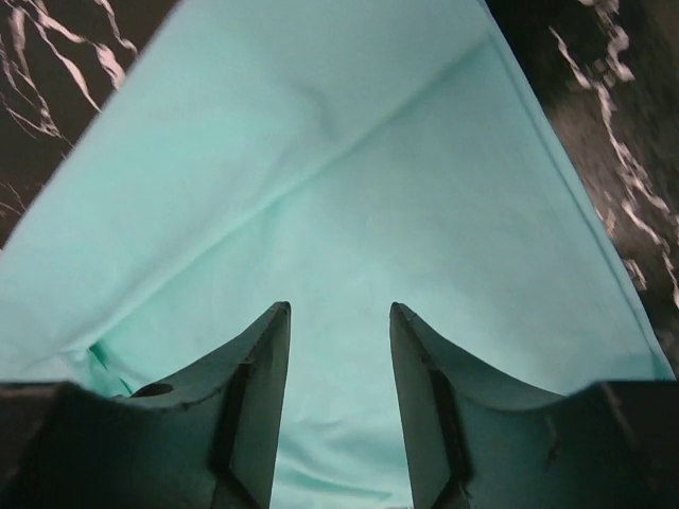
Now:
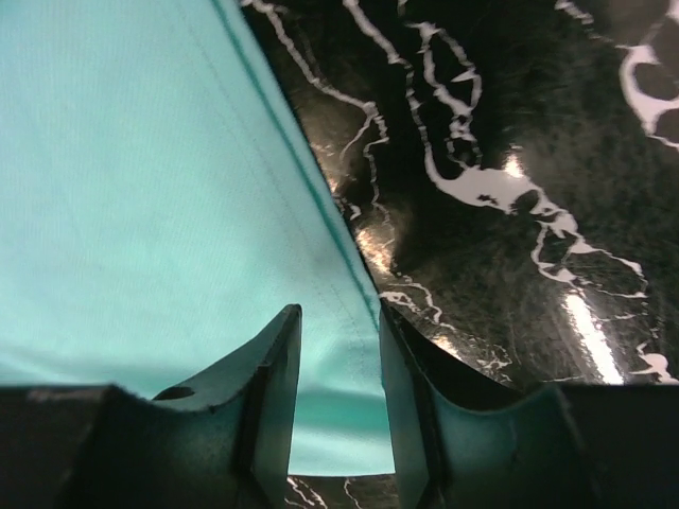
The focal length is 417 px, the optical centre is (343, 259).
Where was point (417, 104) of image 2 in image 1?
[671, 264]
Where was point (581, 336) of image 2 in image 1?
out of view
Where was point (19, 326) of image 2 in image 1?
[298, 414]
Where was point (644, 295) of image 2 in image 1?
out of view
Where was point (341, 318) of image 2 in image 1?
hidden
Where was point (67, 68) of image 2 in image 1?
[412, 246]
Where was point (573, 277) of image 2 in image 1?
out of view
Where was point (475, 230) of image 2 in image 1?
out of view
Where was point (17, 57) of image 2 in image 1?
[379, 241]
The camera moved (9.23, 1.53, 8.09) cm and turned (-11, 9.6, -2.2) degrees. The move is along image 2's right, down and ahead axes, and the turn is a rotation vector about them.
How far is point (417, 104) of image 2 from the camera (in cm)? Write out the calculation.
In image 1: (671, 264)
Lens distortion: small
With the camera's turn undone = (671, 264) rotated by (11, -9.6, 2.2) degrees = (574, 197)
Shift in x = 574 - 417 = 157 px
Pixels from centre = 574 - 343 = 231 px
Depth = (focal length * move right - pixels from centre * move ahead) / shift = (417 * 9.23 - 231 * 8.09) / 157 = (3848.91 - 1868.79) / 157 = 1980.12 / 157 = 12.6 cm
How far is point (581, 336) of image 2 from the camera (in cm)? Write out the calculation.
In image 1: out of view, so can't triangulate
Estimated depth: about 15.6 cm
